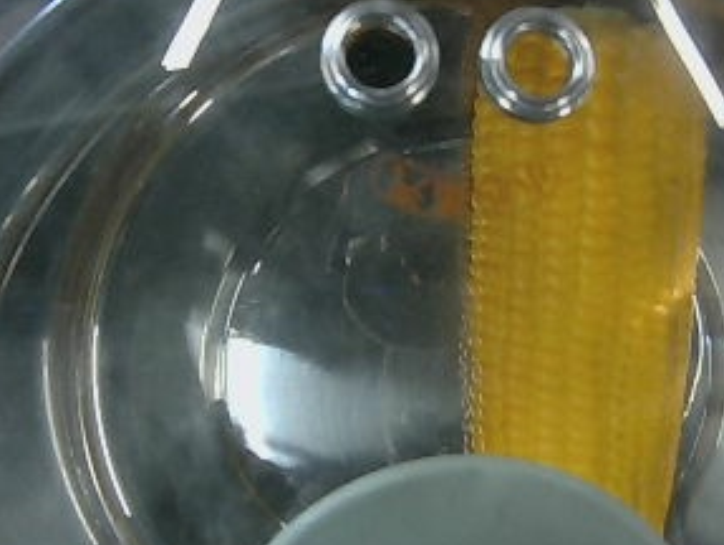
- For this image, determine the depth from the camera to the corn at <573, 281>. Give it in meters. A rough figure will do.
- 0.24 m.
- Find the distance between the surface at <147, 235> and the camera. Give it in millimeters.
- 263 mm.
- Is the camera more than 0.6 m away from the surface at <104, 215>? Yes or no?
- No.
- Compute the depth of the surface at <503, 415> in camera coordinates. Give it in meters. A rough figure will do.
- 0.25 m.
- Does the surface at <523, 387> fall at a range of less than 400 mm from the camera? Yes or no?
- Yes.
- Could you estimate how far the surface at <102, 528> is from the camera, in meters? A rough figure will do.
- 0.28 m.
